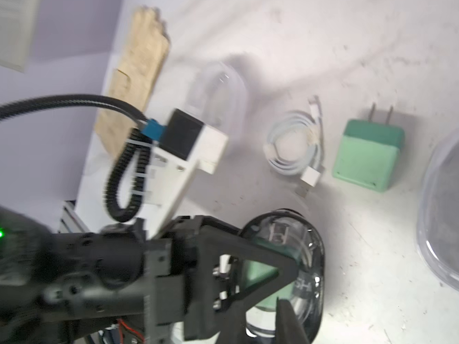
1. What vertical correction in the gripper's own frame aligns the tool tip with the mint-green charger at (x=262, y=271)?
5 cm down.
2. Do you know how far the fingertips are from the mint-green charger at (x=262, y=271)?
Roughly 9 cm.
